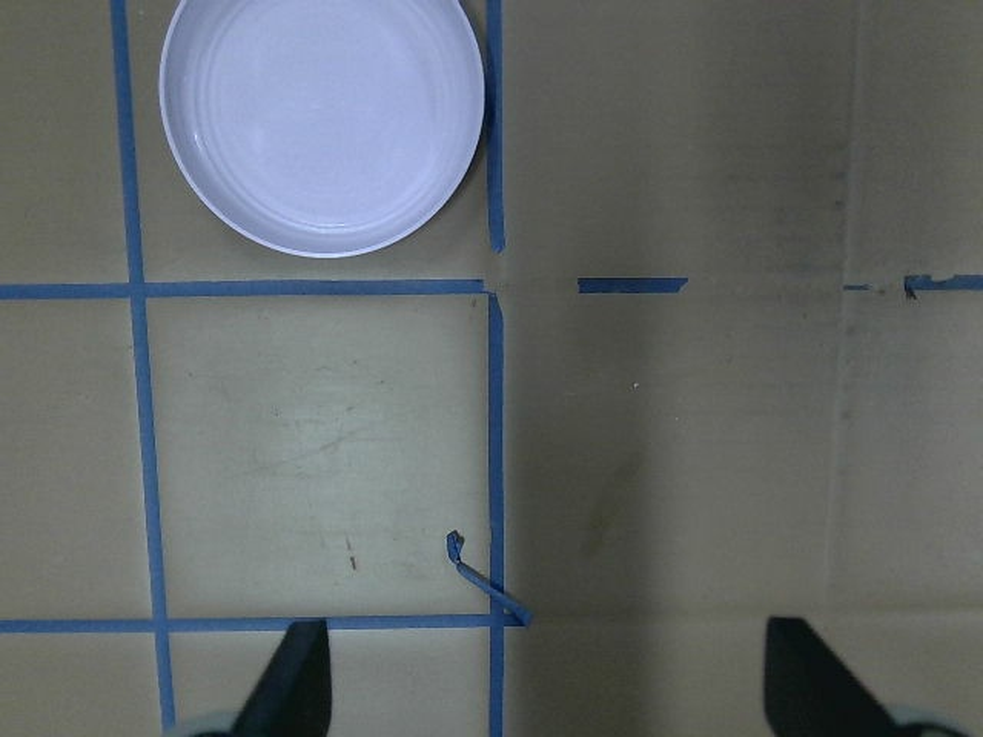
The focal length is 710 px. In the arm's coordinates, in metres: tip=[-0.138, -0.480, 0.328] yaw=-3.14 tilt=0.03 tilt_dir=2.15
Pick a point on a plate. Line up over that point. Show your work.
Plate: at (323, 118)
Going straight down, the gripper lands at: (505, 391)
Error right in the image ≈ -0.117 m
Error up in the image ≈ 0.180 m
Image right, in the arm's axes = (cos(yaw), sin(yaw)) = (cos(-3.14), sin(-3.14)) = (-1.000, -0.002)
Image up, in the arm's axes = (-sin(yaw), cos(yaw)) = (0.002, -1.000)
Move = error right × image right + error up × image up = -0.117 × (-1.000, -0.002) + 0.180 × (0.002, -1.000) = (0.117, -0.180) m
Target = tip + move = (-0.138, -0.480) + (0.117, -0.180) = (-0.021, -0.660) m
Length of the move = √(0.117² + (-0.180)²) = 0.215 m
Lined up already (within 0.02 m)? 0.215 ≥ 0.02, so no
